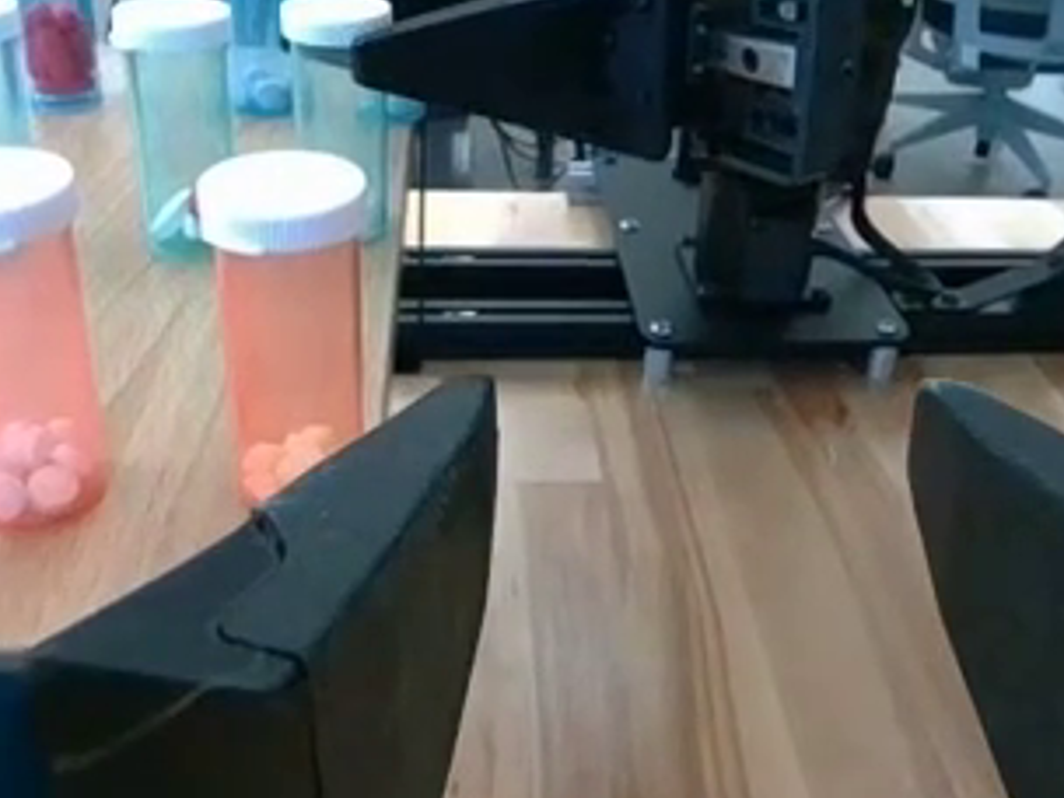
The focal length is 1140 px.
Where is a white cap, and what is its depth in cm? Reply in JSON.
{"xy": [278, 197], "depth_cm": 17.5}
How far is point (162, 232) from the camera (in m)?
0.281
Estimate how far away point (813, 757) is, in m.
0.335
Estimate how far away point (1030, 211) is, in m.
0.661
